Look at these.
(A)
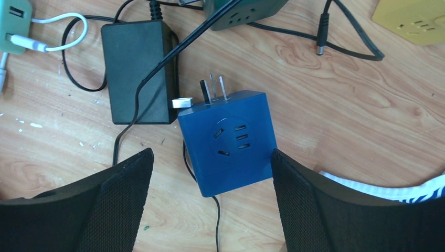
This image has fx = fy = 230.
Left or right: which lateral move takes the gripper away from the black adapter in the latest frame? Right.
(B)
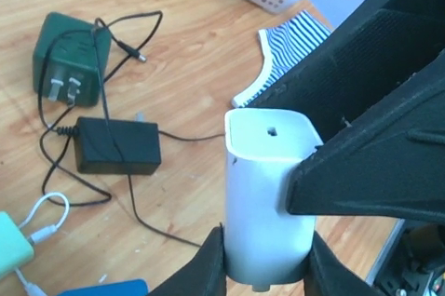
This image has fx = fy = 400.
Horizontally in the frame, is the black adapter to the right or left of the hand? Left.
